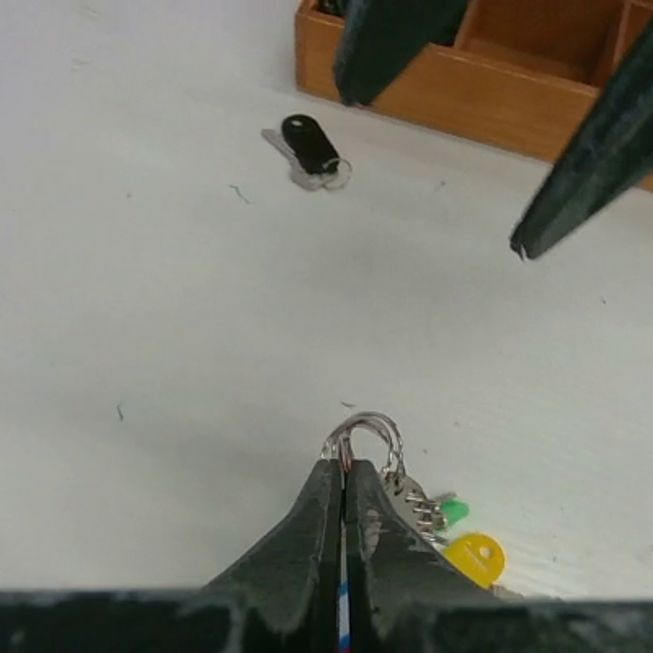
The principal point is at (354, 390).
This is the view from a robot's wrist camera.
Question: Give me the signed offset of the black key from the camera along each of the axes x right, y down, z forward, in centimeters.
Answer: -2.5, -13.6, 35.4

